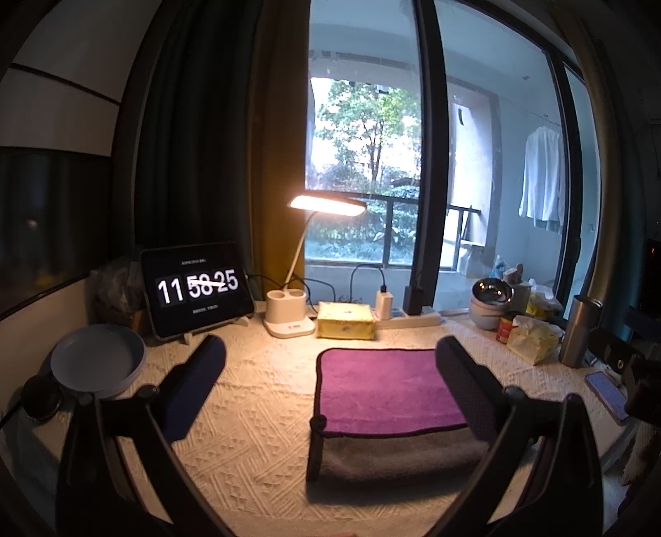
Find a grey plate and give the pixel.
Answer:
(97, 366)

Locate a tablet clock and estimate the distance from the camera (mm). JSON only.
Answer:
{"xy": [196, 287], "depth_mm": 475}

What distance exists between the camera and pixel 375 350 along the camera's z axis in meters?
0.470

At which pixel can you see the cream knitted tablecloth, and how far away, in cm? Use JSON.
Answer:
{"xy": [256, 413], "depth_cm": 28.8}

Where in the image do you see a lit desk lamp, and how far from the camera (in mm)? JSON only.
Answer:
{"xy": [289, 318], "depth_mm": 544}

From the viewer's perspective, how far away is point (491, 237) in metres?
2.030

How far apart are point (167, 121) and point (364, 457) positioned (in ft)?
2.475

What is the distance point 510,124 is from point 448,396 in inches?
98.82

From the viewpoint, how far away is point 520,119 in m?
1.503

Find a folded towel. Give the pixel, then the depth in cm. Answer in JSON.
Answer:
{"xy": [384, 393], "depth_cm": 34.6}

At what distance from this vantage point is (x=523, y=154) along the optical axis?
1582 millimetres

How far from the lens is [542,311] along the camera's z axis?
53.1cm

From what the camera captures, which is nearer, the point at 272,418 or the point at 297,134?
the point at 272,418

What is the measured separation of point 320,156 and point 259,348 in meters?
0.592

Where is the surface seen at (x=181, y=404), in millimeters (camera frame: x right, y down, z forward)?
(-51, 48, 68)

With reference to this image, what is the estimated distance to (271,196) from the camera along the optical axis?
55.9 centimetres

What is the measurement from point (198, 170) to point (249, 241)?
0.721 feet

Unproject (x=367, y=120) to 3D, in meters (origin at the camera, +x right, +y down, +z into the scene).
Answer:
(0.126, -0.469, 0.705)

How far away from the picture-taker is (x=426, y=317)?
0.589 meters

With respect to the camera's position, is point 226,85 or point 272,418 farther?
point 226,85

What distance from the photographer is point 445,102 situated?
61.4 cm

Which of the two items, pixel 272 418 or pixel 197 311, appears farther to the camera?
pixel 197 311

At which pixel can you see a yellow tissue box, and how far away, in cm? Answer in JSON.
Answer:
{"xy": [345, 326], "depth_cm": 50.7}
